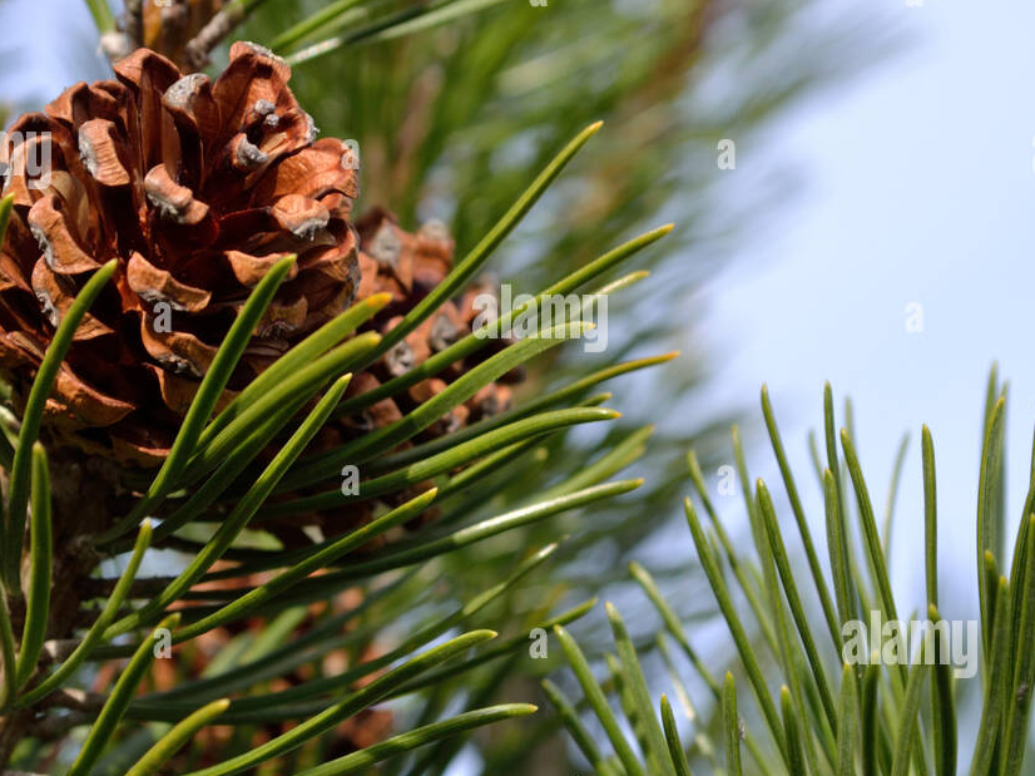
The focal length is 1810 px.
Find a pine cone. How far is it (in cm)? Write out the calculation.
Pixel: (164, 235)
Edges: (11, 381), (295, 104)
Size in the image = √((295 − 11)² + (381 − 104)²) = 397 px
True size ≈ 4.4 cm
Distance = focal length × true size ÷ size in the image = 1810 × 4.4 ÷ 397 = 20.1 cm
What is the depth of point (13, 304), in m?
0.20
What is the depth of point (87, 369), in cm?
19.9
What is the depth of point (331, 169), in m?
0.20
